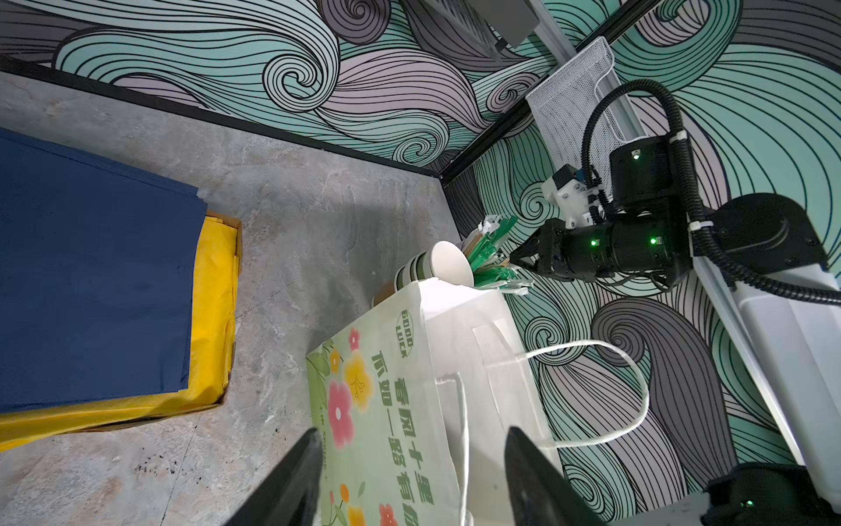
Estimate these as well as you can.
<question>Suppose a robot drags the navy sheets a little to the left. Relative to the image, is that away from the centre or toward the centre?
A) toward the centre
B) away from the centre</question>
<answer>B</answer>
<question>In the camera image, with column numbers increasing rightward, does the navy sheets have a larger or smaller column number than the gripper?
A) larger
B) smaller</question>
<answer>B</answer>
